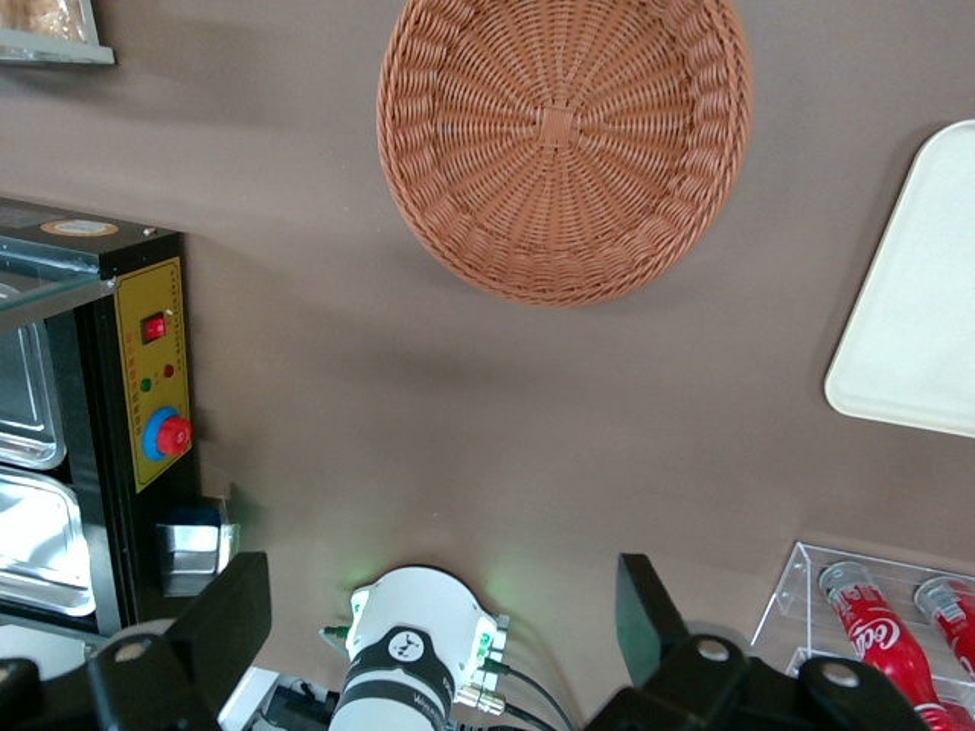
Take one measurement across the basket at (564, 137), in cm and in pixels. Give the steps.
Real span ≈ 29.0 cm
Opposite edges: (381, 153), (742, 153)
Span in the image = 742 - 381 = 361 px
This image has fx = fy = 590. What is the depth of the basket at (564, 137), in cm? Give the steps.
Distance from the camera = focal length · real span / span in the image = 590 · 29.0 / 361 = 47.4 cm
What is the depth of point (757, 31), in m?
0.464
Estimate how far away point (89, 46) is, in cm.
52.1
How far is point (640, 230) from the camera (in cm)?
52.1
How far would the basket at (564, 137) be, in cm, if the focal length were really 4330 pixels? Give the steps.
Distance from the camera = focal length · real span / span in the image = 4330 · 29.0 / 361 = 347.8 cm
